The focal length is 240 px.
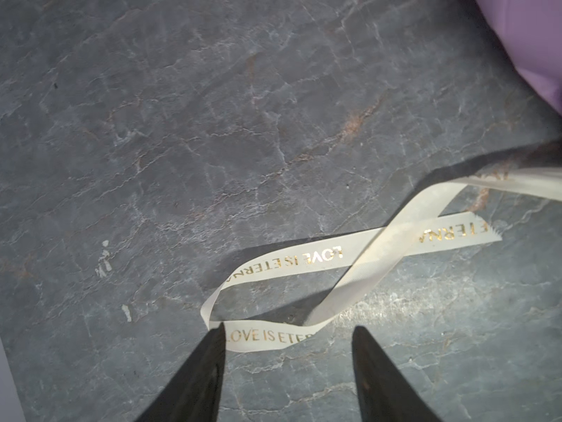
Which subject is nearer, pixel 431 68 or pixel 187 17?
pixel 431 68

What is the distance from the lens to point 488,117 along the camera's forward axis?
0.588 ft

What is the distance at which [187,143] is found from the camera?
21.5 centimetres

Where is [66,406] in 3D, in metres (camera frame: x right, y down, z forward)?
(-0.237, 0.201, 0.265)

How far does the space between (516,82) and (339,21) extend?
0.14 metres

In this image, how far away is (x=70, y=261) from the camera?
246mm

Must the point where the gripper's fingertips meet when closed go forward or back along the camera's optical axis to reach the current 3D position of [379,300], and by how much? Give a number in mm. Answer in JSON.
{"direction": "forward", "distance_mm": 110}

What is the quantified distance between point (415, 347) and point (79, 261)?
0.33m

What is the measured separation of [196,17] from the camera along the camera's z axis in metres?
0.20

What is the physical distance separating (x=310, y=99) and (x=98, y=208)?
225 millimetres

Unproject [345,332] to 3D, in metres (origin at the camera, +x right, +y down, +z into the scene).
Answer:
(0.058, 0.101, 0.212)

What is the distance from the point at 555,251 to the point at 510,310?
54mm

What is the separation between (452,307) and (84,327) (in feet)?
1.17

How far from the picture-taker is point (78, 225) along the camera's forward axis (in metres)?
0.24

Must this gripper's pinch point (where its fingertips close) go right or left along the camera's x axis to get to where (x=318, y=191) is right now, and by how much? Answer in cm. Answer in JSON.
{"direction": "right", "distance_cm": 3.3}

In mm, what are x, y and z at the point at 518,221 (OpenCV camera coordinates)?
(185, 7, 183)

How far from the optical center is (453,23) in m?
0.18

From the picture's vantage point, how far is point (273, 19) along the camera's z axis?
0.637 feet

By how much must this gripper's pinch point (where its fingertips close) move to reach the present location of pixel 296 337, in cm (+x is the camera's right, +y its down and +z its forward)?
(1.5, 5.8, 12.3)

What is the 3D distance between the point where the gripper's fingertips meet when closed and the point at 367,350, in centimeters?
3.3

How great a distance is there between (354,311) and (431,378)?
8.5 cm

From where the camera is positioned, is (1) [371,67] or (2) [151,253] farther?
(2) [151,253]

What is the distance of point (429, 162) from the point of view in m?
0.19

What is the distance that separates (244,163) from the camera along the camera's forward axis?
21.0 centimetres

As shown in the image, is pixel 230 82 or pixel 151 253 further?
pixel 151 253
